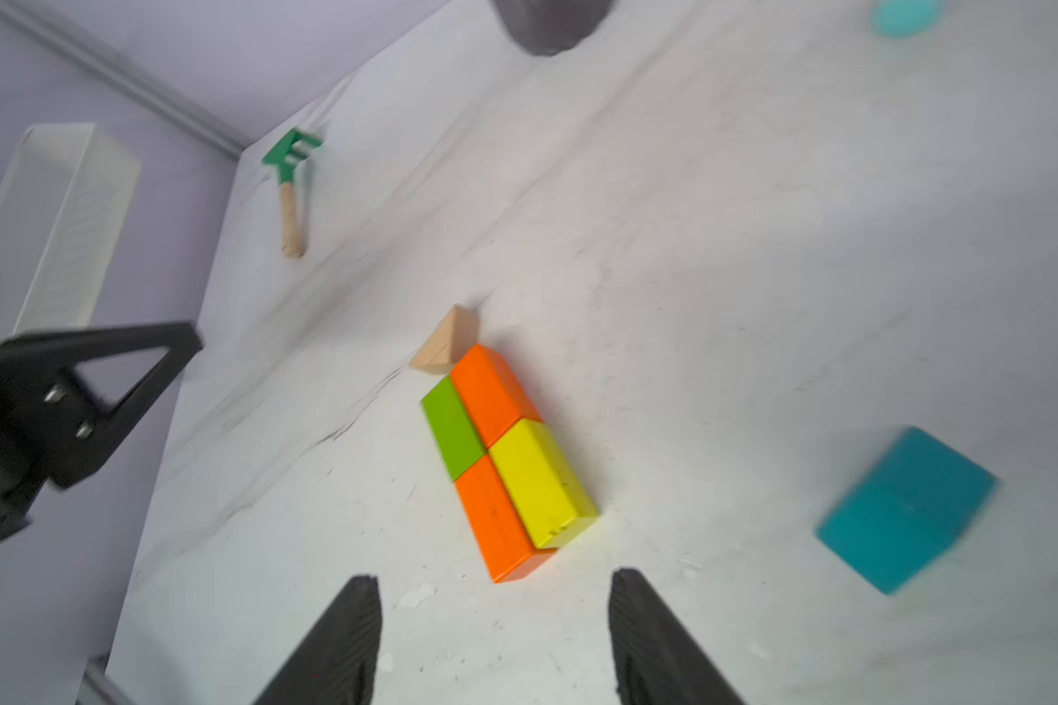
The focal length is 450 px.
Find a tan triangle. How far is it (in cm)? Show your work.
Location: (451, 341)
Opposite edges: (428, 372), (473, 312)
Size in pixels = √((473 - 428)² + (372 - 312)²) = 75 px
Actual size ≈ 5.2 cm
Depth = focal length · actual size / size in pixels = 450 · 5.2 / 75 = 31.2 cm
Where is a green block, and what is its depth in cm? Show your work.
Location: (446, 413)
Opposite edges: (432, 389), (469, 466)
Size in pixels = √((469 - 432)² + (466 - 389)²) = 85 px
Actual size ≈ 5.8 cm
Depth = focal length · actual size / size in pixels = 450 · 5.8 / 85 = 30.7 cm
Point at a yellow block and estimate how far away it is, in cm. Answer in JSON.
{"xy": [549, 497], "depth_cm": 24.1}
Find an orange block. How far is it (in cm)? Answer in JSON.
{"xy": [509, 554], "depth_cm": 24.4}
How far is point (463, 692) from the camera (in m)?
0.270
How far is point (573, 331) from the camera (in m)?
0.294
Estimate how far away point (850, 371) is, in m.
0.205
